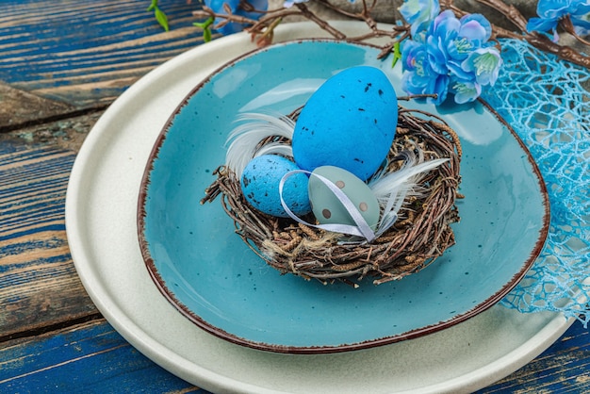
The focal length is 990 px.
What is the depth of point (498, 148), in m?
0.531
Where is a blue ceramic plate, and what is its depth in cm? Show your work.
Pixel: (302, 303)
Edges: (140, 202), (542, 241)
Span in the image = sqrt((542 - 140)**2 + (241 - 202)**2) = 404 px
Physical span ~ 20.5 cm
Depth = focal length * physical span / span in the image = 990 * 20.5 / 404 = 50.2 cm
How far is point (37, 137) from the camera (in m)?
0.600
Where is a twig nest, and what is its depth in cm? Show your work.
Pixel: (351, 253)
Edges: (249, 245), (456, 188)
Span in the image = sqrt((456 - 249)**2 + (245 - 188)**2) = 215 px
Physical span ~ 10.3 cm
Depth = focal length * physical span / span in the image = 990 * 10.3 / 215 = 47.4 cm
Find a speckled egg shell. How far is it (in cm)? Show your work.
Pixel: (348, 123)
Edges: (307, 170), (386, 77)
Span in the image = sqrt((386 - 307)**2 + (170 - 77)**2) = 122 px
Physical span ~ 5.8 cm
Depth = focal length * physical span / span in the image = 990 * 5.8 / 122 = 47.1 cm
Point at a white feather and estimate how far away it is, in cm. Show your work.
Pixel: (400, 187)
Edges: (377, 235), (422, 155)
Span in the image = sqrt((422 - 377)**2 + (235 - 155)**2) = 92 px
Physical span ~ 4.5 cm
Depth = focal length * physical span / span in the image = 990 * 4.5 / 92 = 48.4 cm
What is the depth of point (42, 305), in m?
0.516
